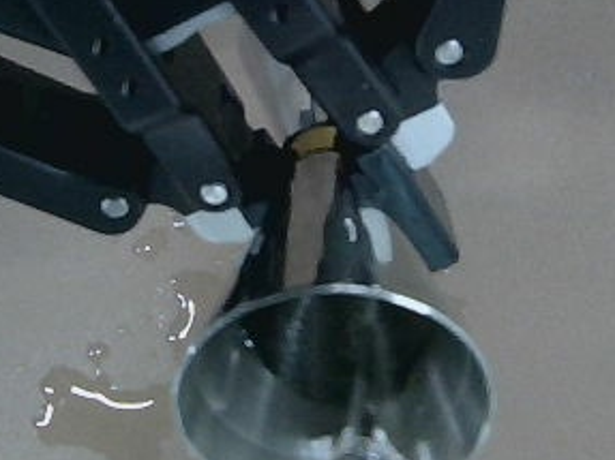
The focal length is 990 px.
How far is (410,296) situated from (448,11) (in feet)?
0.128

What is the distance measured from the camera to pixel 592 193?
31.4 centimetres

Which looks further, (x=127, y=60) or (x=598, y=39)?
(x=598, y=39)

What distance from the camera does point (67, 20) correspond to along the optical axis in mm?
129

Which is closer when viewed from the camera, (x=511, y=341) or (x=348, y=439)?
(x=348, y=439)

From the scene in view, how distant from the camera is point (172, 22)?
134 millimetres

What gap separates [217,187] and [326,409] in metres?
0.038

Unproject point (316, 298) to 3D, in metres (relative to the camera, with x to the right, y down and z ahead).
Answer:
(0.001, 0.009, 0.140)

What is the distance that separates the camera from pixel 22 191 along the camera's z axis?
6.04 inches

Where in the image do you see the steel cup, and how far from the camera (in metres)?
(335, 388), 0.149 metres

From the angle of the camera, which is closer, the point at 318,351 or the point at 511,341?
the point at 318,351

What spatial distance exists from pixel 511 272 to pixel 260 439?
181 millimetres

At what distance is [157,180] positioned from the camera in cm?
15.9

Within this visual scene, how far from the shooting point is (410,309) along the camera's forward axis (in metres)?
0.131

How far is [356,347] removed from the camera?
0.142 meters

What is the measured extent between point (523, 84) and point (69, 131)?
18.6 cm

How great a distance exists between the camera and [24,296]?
1.125ft

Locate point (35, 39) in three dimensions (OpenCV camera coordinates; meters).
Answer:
(-0.038, -0.027, 0.136)
